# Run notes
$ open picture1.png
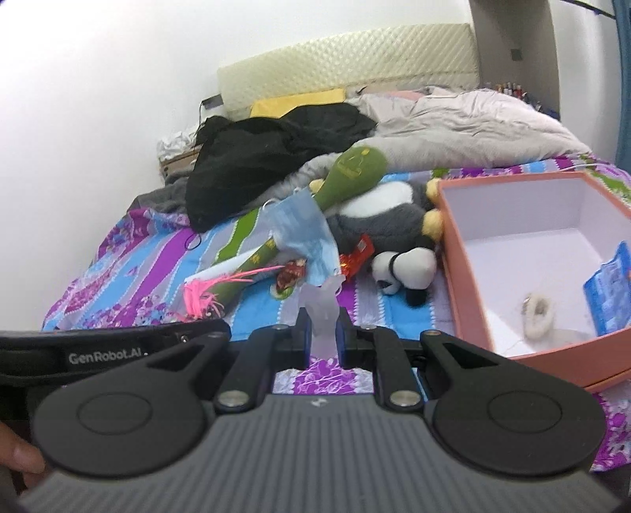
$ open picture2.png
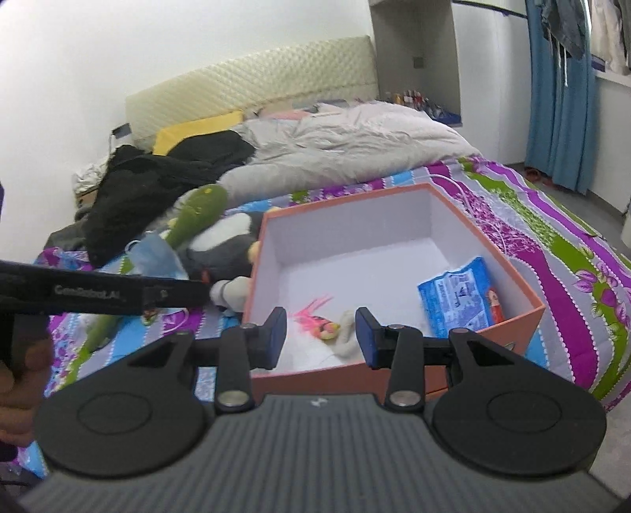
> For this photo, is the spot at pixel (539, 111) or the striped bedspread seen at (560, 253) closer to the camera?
striped bedspread seen at (560, 253)
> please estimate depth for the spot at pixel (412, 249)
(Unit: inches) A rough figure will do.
21
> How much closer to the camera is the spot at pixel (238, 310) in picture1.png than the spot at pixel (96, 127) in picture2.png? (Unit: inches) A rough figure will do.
46
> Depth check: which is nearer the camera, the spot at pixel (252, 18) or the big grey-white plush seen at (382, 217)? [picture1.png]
big grey-white plush seen at (382, 217)
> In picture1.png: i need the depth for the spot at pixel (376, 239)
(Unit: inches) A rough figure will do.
17
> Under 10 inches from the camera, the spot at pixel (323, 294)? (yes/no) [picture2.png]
No.
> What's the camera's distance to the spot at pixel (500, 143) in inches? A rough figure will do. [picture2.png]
71
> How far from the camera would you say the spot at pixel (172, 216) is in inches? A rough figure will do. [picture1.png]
32
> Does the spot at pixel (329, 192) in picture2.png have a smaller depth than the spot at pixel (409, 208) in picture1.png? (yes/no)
No.
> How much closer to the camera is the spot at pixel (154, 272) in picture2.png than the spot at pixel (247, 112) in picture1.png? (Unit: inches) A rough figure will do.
54
